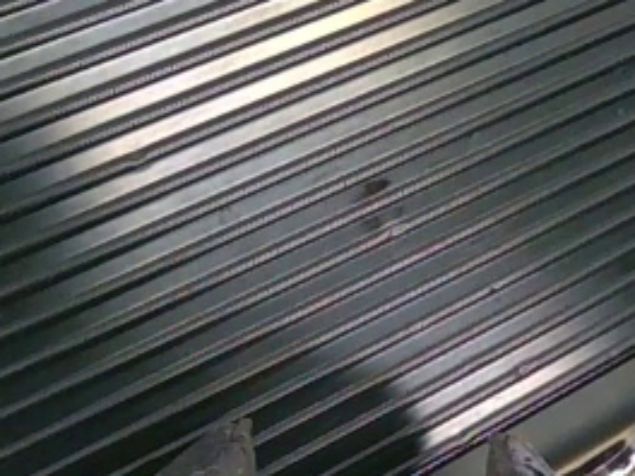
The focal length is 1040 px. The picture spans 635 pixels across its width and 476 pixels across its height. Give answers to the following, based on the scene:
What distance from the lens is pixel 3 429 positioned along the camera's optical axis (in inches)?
5.59

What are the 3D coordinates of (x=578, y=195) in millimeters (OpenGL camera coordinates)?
(43, 7, -166)

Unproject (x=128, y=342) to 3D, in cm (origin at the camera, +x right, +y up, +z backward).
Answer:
(-2.6, -1.5, -14.7)

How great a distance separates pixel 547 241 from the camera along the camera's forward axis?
16.5 cm

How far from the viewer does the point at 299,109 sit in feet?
0.503

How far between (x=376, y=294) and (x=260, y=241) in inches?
0.77

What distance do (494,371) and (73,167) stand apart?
0.232ft

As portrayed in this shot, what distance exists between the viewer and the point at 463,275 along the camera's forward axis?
0.527ft

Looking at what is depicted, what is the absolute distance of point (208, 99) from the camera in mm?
149

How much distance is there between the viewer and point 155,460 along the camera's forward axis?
0.148m

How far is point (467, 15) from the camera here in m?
0.161

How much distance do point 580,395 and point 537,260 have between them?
2.4 centimetres

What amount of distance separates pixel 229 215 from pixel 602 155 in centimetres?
6.3

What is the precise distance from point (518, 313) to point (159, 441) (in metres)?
0.059

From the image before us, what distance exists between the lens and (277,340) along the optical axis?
0.501 feet

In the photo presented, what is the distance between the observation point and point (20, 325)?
143 millimetres

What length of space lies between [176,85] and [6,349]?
43mm

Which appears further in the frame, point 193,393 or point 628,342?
point 628,342

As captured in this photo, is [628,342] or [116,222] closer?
[116,222]

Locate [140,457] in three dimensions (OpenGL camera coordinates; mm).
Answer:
(-24, -31, -147)
